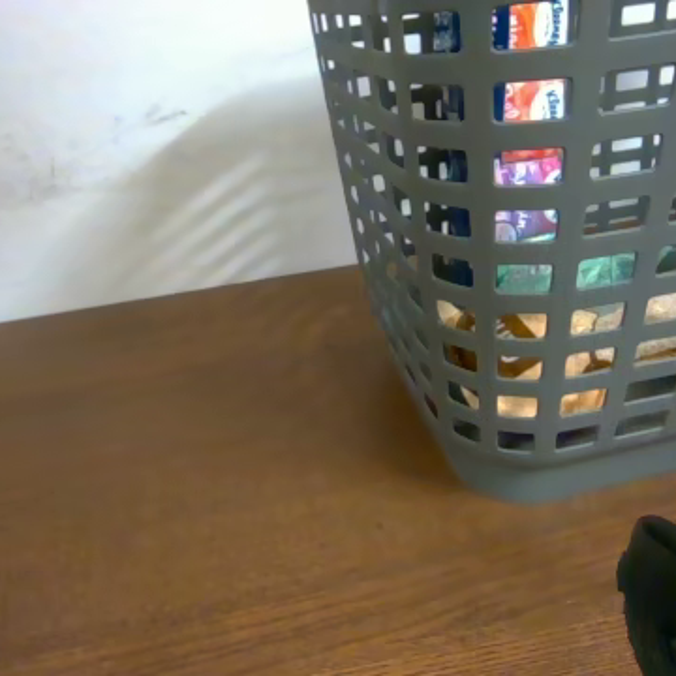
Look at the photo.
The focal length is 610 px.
how far forward along the approach axis is the basket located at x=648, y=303 relative to the finger tips
Measure in inches. No need to be exact. Leave out the unit.
=> 6
If I wanted my jaws lined up with the basket, how far would I slide sideways (inches)? No need to be exact.
=> 5 right
